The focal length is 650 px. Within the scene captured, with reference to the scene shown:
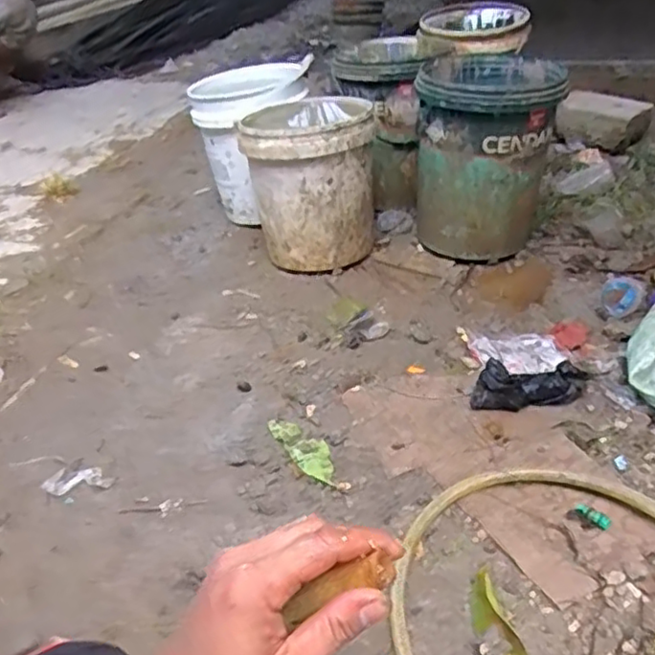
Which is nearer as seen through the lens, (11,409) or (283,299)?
(11,409)

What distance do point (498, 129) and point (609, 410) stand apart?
611mm

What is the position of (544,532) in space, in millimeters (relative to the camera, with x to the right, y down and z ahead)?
(298, 282, 884)

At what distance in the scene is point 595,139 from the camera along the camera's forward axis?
6.584 feet

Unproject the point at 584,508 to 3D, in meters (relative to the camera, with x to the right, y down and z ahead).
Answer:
(0.356, 0.252, 0.896)

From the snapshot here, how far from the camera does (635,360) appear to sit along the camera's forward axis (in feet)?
3.676

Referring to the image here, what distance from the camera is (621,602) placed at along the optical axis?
2.575 feet

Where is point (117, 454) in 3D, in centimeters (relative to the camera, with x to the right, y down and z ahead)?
(-36.1, 21.8, 109.8)

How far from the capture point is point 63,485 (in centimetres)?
104.7

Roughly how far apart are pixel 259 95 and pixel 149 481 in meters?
1.010

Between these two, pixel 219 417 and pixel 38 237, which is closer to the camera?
pixel 219 417

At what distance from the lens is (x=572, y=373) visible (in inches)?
45.24

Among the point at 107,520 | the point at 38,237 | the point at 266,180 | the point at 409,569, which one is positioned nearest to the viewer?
the point at 409,569

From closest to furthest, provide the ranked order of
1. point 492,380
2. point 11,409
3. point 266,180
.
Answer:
point 492,380
point 11,409
point 266,180

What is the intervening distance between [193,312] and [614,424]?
90.6 centimetres

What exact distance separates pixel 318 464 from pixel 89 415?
45.8 cm

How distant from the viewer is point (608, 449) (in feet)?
3.346

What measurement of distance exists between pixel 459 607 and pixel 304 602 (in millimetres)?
543

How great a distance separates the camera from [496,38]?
6.141 feet

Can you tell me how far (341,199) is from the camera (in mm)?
1482

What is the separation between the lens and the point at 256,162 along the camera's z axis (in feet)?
4.787

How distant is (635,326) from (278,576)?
1125 millimetres

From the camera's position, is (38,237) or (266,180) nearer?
(266,180)
